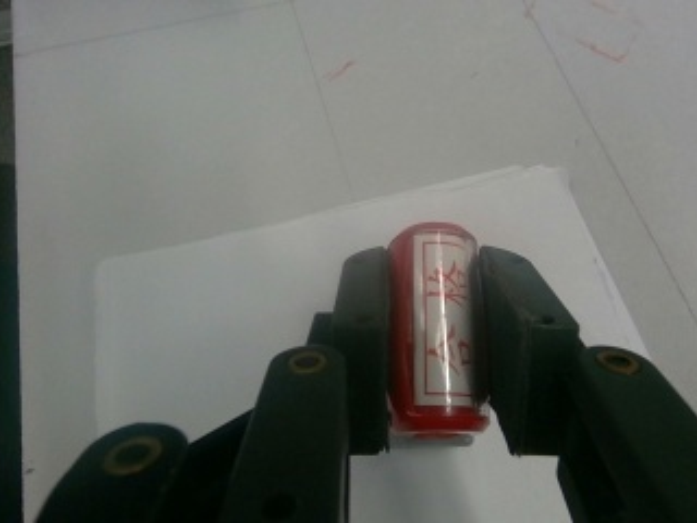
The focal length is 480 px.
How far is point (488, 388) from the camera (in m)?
0.089
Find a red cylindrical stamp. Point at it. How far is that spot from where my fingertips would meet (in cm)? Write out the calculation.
Where the fingertips would meet: at (428, 288), depth ≈ 11.2 cm
Red cylindrical stamp: at (434, 386), depth ≈ 8.7 cm
Forward = object depth - fingertip depth = 8.7 - 11.2 = -2.5 cm
Right of the fingertips ≈ -0.1 cm
Down from the fingertips ≈ 1.7 cm
Straight-line distance = √(forward² + right² + down²) = √((-2.5)² + (-0.1)² + 1.7²) = 3.0 cm
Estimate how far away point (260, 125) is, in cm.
16.8
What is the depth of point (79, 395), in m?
0.134
